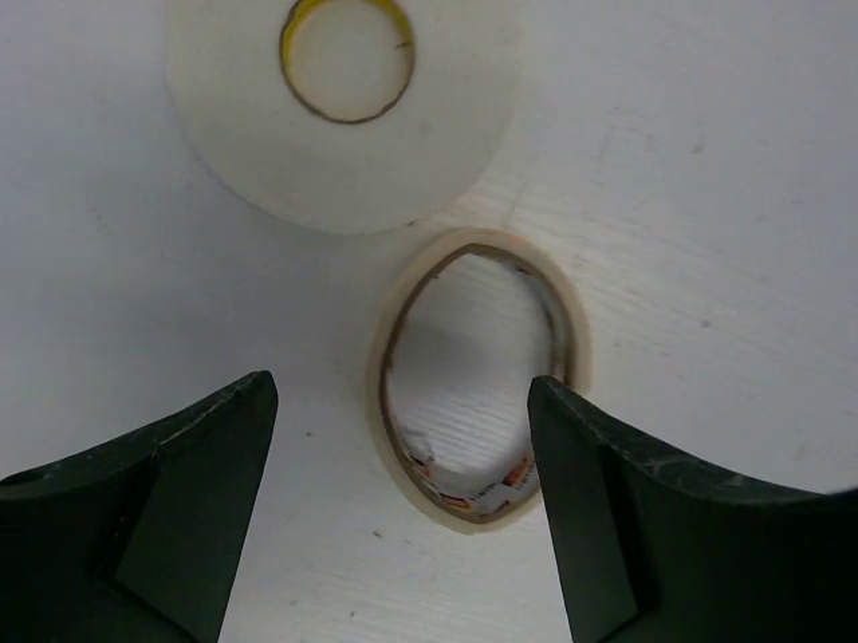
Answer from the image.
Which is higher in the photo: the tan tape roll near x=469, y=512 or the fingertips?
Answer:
the fingertips
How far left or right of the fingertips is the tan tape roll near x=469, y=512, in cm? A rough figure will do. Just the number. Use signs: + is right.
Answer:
2
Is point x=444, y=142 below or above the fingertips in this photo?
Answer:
above
